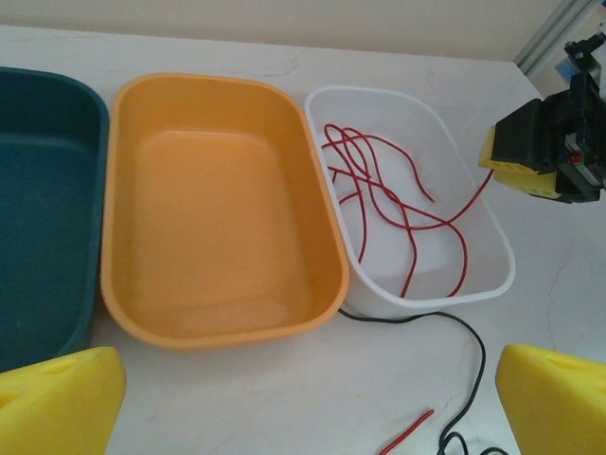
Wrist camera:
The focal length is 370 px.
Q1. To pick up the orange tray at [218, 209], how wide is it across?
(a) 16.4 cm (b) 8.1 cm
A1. (a) 16.4 cm

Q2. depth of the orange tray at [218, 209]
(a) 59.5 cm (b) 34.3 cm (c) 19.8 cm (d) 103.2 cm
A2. (b) 34.3 cm

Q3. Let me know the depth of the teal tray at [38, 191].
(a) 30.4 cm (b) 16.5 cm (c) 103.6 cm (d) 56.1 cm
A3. (a) 30.4 cm

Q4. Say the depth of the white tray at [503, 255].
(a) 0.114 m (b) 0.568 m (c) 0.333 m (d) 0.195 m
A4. (c) 0.333 m

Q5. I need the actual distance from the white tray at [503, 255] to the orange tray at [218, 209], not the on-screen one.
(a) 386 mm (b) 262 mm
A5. (b) 262 mm

